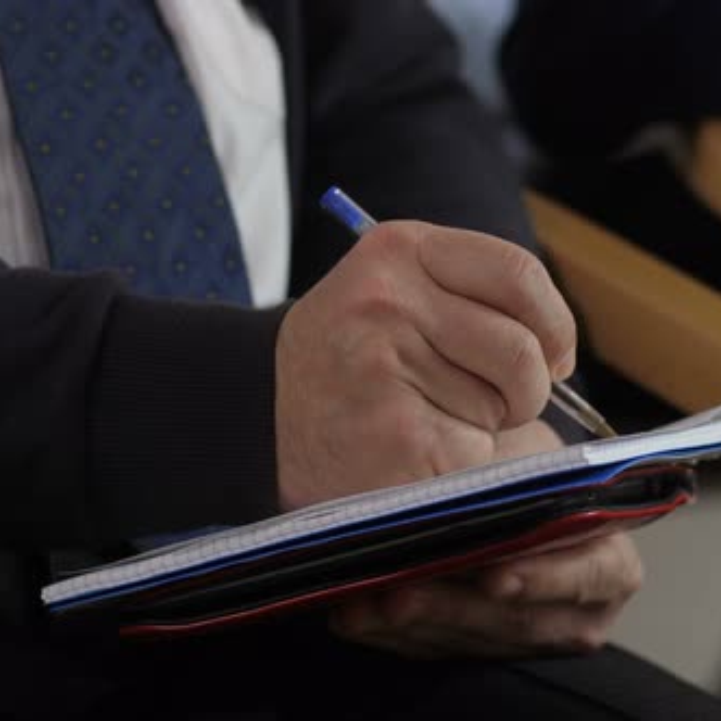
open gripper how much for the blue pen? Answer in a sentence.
That'd be about 0.3 inches.

